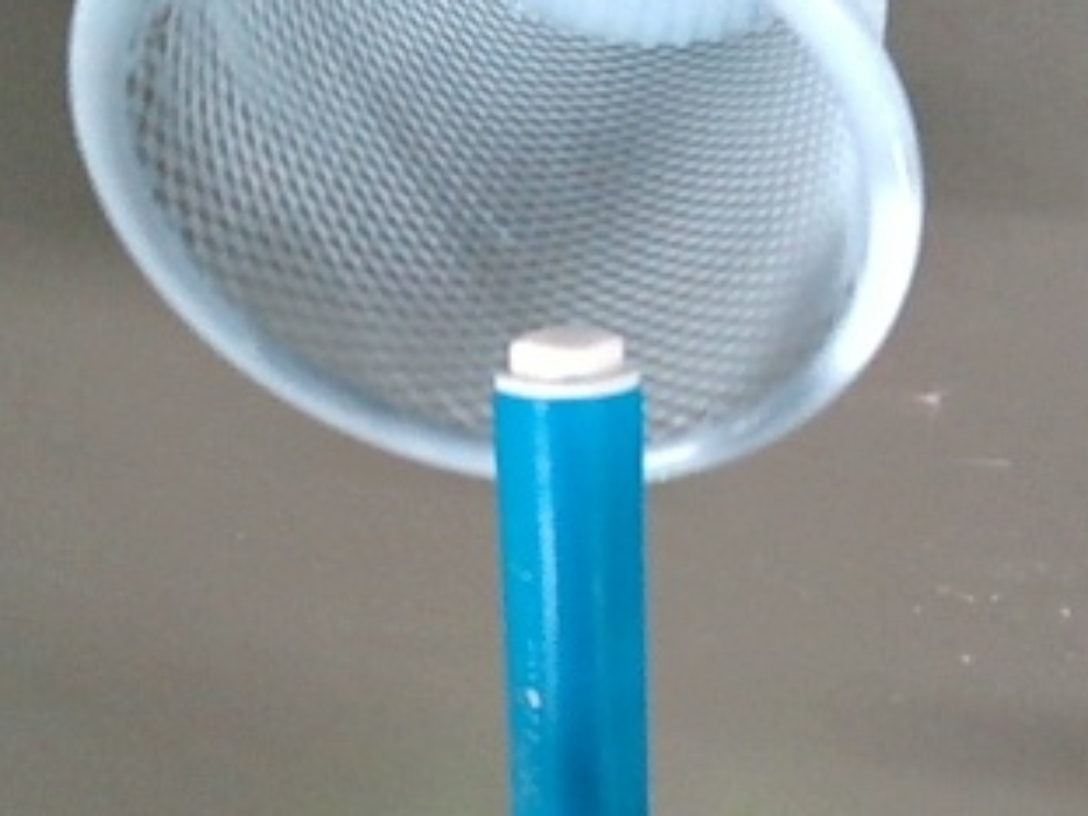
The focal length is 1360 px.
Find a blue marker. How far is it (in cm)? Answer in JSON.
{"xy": [568, 400], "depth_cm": 13.5}
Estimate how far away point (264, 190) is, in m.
0.166
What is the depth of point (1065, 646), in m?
0.360
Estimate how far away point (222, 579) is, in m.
0.391
